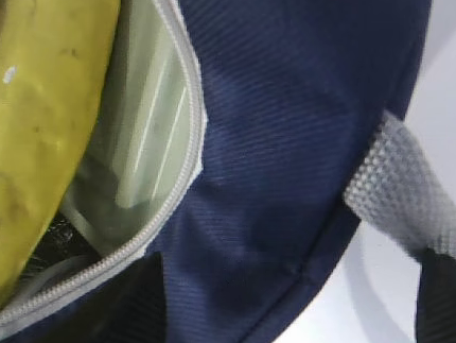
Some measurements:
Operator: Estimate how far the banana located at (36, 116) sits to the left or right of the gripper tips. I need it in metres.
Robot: left: 0.077
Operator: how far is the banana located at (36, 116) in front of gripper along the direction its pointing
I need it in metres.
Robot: 0.060
